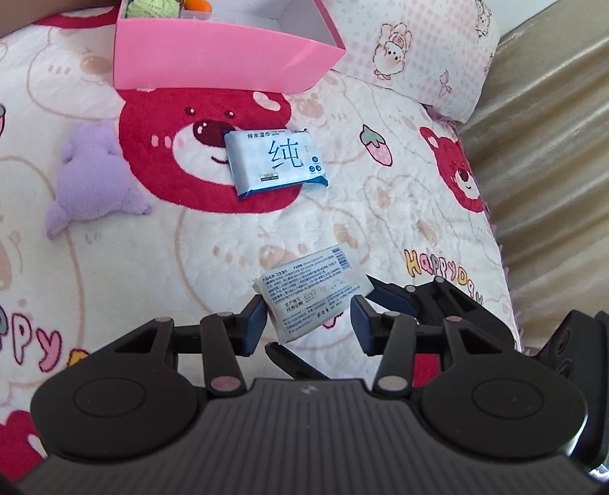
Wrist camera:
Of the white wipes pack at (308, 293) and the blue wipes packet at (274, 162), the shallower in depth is the white wipes pack.
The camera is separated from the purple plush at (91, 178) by 18.9 cm.
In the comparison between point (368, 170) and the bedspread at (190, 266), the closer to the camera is the bedspread at (190, 266).
